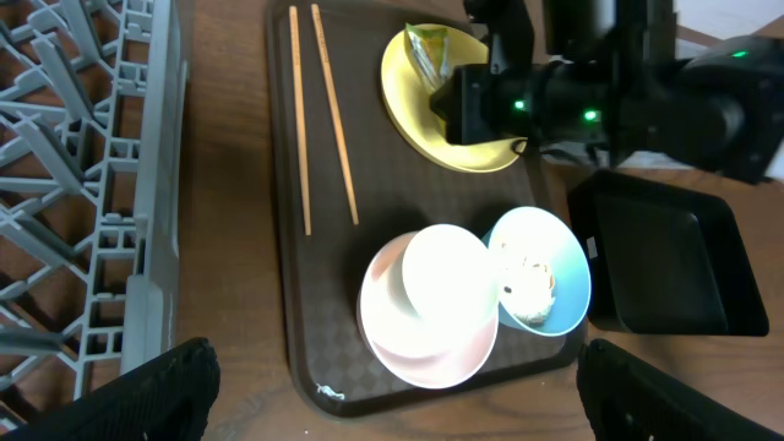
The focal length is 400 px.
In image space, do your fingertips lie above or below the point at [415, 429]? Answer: Above.
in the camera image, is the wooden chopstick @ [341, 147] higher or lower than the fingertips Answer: Higher.
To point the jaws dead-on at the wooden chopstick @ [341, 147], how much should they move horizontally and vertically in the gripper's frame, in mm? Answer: 50 mm to the left, 29 mm down.
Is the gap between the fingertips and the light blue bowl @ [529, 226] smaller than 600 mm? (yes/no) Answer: Yes.
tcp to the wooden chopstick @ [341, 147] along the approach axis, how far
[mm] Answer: 292 mm.
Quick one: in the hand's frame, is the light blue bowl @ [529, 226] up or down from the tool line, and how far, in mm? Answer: 111 mm down.
